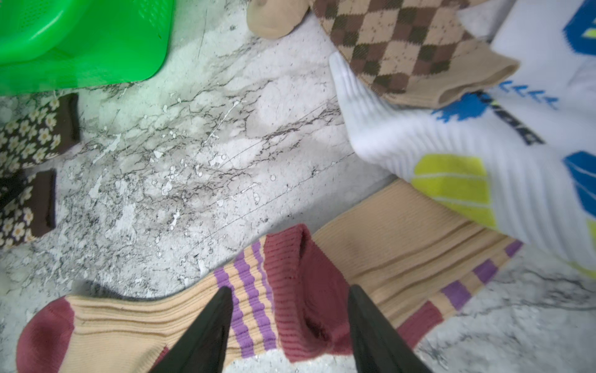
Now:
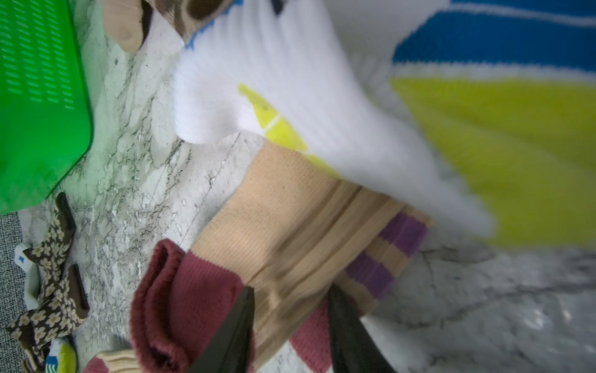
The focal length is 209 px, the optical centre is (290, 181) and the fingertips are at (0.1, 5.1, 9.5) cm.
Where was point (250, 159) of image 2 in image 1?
[362, 171]
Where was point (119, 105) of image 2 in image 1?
[219, 64]
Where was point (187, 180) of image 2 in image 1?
[285, 161]
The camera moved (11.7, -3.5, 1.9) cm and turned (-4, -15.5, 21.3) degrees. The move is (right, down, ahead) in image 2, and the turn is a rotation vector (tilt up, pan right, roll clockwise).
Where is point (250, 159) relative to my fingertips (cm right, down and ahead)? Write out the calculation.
Match in image 1: (362, 171)
Lens distortion: small
With the camera's turn undone = (362, 171) rotated by (4, 15.5, -21.3) degrees = (420, 113)
Shift in x = 420 - 250 = 170 px
Pixels from centre = 420 - 290 = 130 px
Depth = (focal length * move right - pixels from centre * move ahead) / shift = (209 * 11.7 - 130 * 1.9) / 170 = (2445.3 - 247) / 170 = 2198.3 / 170 = 12.9 cm
Right of the camera: about -2.5 cm
Down from the camera: about -1.2 cm
Offset = (right, down, depth) - fingertips = (-2.5, -1.2, 12.9) - (0.1, 5.1, 9.5) = (-2.6, -6.3, 3.4) cm
Between the fingers? no
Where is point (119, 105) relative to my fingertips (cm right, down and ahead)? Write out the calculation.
Match in image 1: (219, 64)
Lens distortion: small
With the camera's turn undone = (219, 64) rotated by (4, 15.5, -21.3) degrees = (238, 77)
Shift in x = 238 - 119 = 119 px
Pixels from centre = 238 - 290 = -52 px
Depth = (focal length * move right - pixels from centre * move ahead) / shift = (209 * 11.7 - (-52) * 1.9) / 119 = (2445.3 - (-98.8)) / 119 = 2544.1 / 119 = 21.4 cm
Right of the camera: about -17.5 cm
Down from the camera: about -7.2 cm
Offset = (right, down, depth) - fingertips = (-17.5, -7.2, 21.4) - (0.1, 5.1, 9.5) = (-17.6, -12.3, 11.9) cm
Between the fingers? no
